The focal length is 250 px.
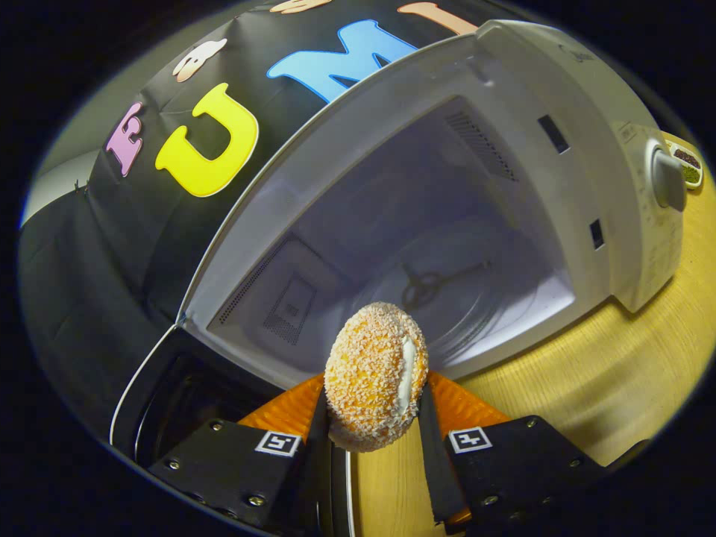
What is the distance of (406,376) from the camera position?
10.8cm

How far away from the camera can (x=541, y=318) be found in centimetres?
13.6

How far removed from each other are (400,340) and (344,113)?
125 mm

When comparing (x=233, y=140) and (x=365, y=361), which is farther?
(x=233, y=140)

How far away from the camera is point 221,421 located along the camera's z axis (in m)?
0.064

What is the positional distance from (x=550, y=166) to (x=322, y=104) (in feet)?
1.559

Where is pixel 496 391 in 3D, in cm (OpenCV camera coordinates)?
(11.8, 12.0, 15.6)

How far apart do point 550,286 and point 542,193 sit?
0.096 meters

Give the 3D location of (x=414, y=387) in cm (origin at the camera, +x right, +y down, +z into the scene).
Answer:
(2.8, 6.9, 10.6)

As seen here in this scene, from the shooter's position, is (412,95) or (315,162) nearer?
(412,95)

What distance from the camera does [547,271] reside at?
0.158 metres

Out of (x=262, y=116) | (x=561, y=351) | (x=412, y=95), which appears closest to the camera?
(x=412, y=95)

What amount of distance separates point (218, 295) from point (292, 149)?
13.4 cm

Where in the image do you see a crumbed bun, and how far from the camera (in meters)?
(374, 373), 0.106 meters

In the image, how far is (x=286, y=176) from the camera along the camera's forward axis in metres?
0.104

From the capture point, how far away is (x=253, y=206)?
0.116 meters

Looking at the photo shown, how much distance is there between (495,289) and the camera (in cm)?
19.6

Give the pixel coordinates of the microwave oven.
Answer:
(491, 223)

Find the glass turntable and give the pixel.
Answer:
(460, 291)

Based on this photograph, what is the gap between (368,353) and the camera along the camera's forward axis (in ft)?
0.370
